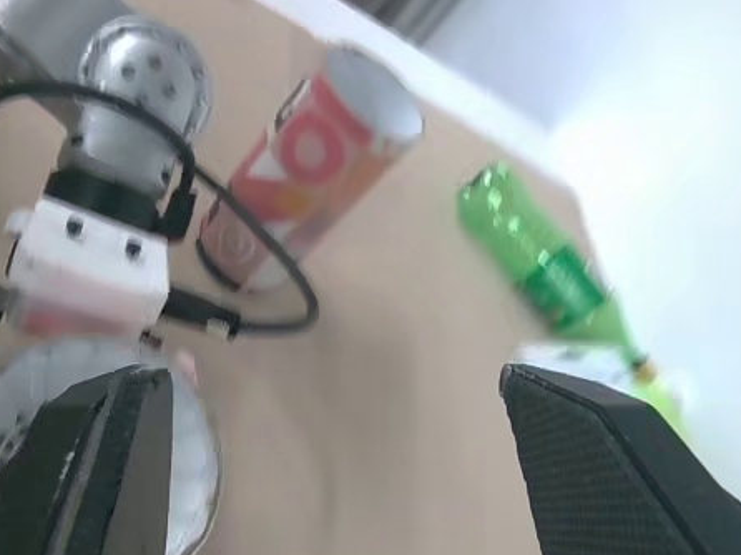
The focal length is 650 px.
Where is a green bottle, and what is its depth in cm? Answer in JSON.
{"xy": [534, 251], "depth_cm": 58.1}
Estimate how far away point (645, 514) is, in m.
0.066
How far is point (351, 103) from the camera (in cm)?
32.0
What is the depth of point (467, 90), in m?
0.805
